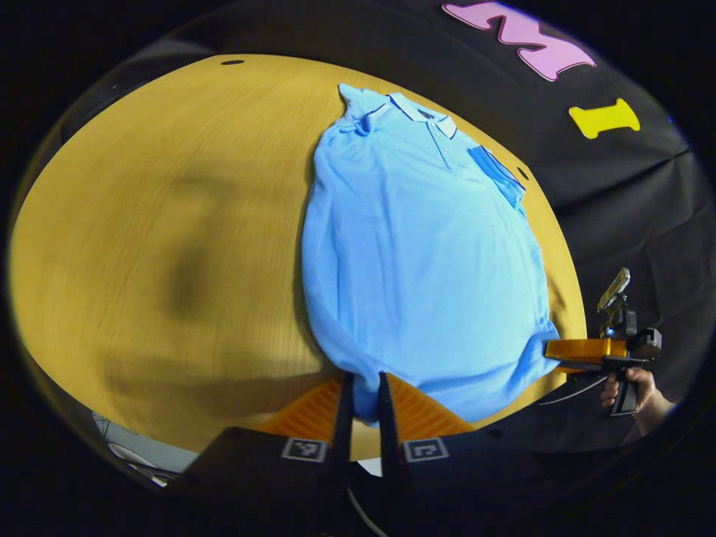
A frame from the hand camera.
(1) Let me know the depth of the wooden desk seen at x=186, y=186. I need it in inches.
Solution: 6 in
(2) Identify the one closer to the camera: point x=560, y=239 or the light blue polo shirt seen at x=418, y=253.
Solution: the light blue polo shirt seen at x=418, y=253
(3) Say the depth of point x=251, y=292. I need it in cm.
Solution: 14 cm
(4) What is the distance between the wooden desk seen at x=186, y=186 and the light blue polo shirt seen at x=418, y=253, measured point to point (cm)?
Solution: 21 cm
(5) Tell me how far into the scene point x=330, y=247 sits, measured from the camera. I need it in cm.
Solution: 18 cm
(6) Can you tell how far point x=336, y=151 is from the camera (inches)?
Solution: 9 in
